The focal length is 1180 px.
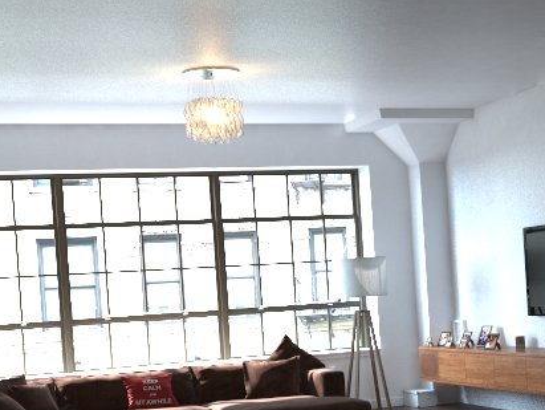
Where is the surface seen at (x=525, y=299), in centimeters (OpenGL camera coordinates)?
(236, -87, -1080)

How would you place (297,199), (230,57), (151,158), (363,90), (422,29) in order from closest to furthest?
(422,29) < (230,57) < (363,90) < (151,158) < (297,199)

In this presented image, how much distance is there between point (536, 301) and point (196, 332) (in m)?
3.60

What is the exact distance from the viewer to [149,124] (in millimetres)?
11783

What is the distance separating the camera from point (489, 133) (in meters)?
11.4

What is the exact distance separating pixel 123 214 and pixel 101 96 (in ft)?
7.11

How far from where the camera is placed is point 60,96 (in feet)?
32.9

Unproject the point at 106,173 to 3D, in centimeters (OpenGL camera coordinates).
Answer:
(-161, 30, -1194)

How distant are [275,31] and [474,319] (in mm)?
4982

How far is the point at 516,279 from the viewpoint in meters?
11.0

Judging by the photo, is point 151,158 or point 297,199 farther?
point 297,199

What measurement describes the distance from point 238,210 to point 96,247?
1502 millimetres

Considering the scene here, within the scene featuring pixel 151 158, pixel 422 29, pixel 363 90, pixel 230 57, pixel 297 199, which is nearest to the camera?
pixel 422 29

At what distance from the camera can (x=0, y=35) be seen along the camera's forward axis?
773 cm

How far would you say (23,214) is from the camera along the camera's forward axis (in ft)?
38.5

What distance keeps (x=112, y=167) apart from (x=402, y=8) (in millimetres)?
4939

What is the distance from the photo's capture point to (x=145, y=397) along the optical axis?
1034cm

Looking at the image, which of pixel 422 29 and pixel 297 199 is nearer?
pixel 422 29

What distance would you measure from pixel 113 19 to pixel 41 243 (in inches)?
187

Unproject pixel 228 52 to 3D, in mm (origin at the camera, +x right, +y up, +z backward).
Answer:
(-296, 1064, -8515)

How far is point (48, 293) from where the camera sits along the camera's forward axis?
11702 millimetres

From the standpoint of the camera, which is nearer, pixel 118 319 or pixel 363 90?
pixel 363 90

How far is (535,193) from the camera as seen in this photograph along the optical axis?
1060 centimetres
